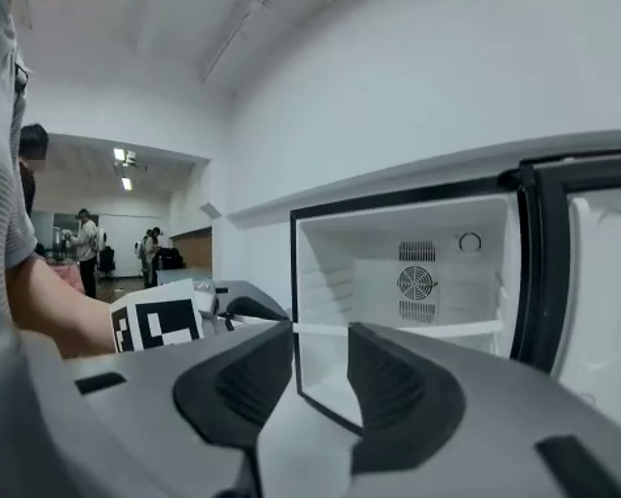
Of the surface at (150, 110) and the surface at (208, 237), the one farther from the camera is the surface at (208, 237).
From the viewpoint of this photo, the surface at (404, 231) is 0.5 metres away.
The range from the camera to the surface at (412, 112) is 0.7 metres.
Of the two, the surface at (367, 122) and the surface at (273, 98), the one nearest the camera is the surface at (367, 122).
Straight-line distance, the surface at (208, 237) to the surface at (150, 110): 1.8 metres.
The vector from the surface at (404, 231) to the surface at (273, 98) has a length of 1.8 metres.
